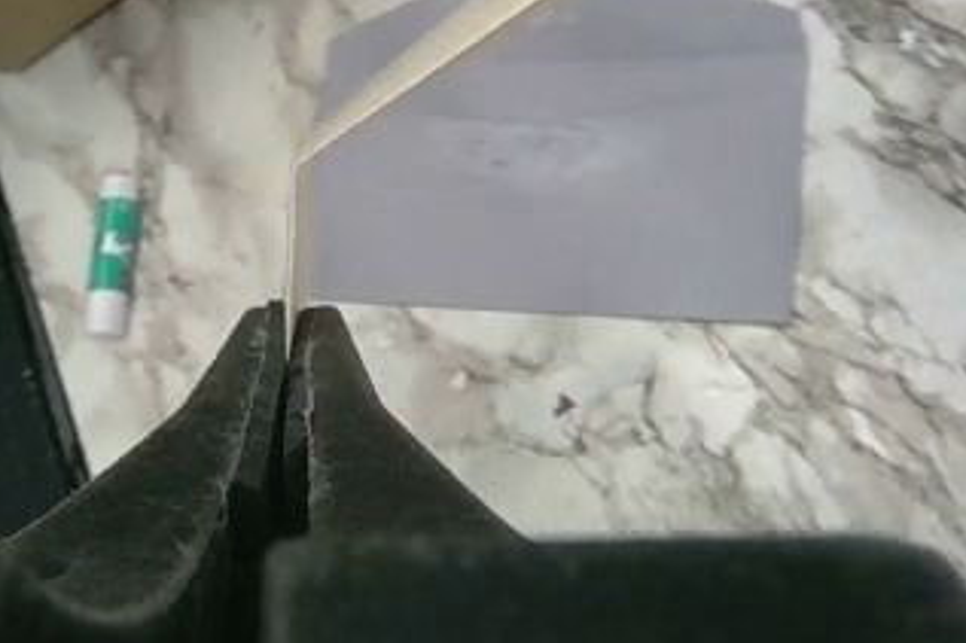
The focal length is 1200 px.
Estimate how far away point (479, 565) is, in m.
0.033
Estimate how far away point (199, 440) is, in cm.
9.9
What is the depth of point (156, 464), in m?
0.095
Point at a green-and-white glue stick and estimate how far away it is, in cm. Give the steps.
Location: (117, 217)
Opposite edges: (104, 337), (123, 173)
Apparent size = √((123 − 104)² + (337 − 173)²) = 165 px
True size ≈ 8.2 cm
Distance = focal length × true size / apparent size = 1200 × 8.2 / 165 = 59.6 cm
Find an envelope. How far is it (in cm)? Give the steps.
Location: (553, 135)
Opposite edges: (329, 54), (801, 51)
Apparent size = √((801 − 329)² + (54 − 51)²) = 472 px
True size ≈ 21.8 cm
Distance = focal length × true size / apparent size = 1200 × 21.8 / 472 = 55.4 cm
